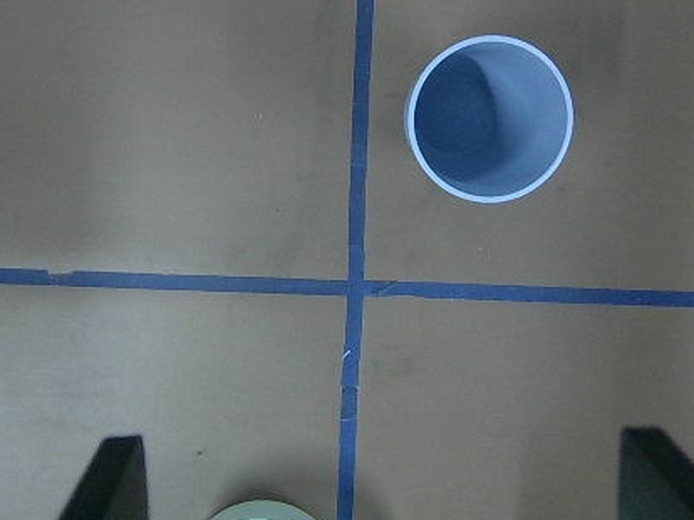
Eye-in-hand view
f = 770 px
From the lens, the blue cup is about 466mm away.
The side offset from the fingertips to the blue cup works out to 89mm to the right.
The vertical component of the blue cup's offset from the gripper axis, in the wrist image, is 65mm up.
